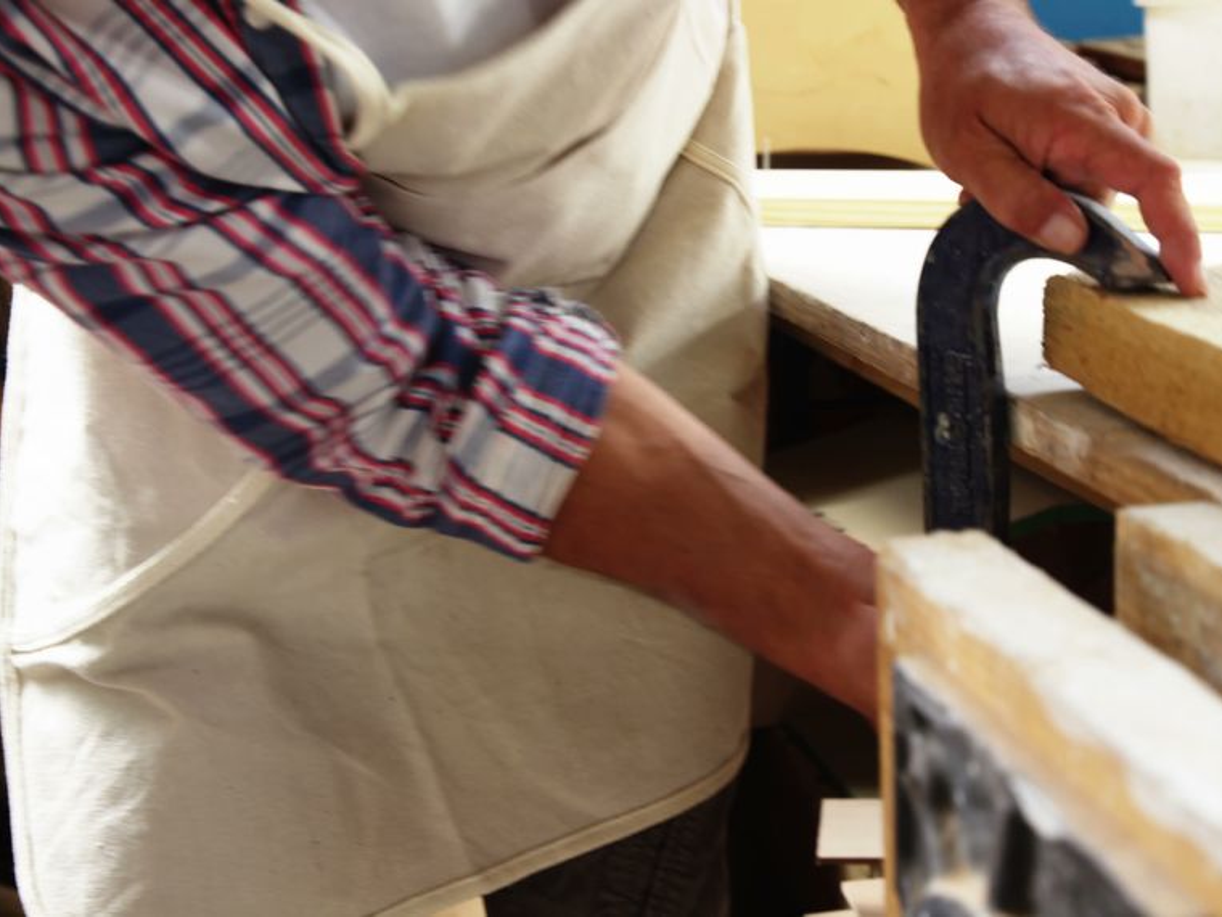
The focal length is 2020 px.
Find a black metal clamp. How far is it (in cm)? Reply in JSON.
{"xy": [978, 349], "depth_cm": 85.8}
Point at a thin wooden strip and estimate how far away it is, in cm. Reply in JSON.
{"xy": [1132, 214], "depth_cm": 115.8}
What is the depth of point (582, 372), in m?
0.844
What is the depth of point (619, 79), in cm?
93.1
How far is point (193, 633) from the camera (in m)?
0.932
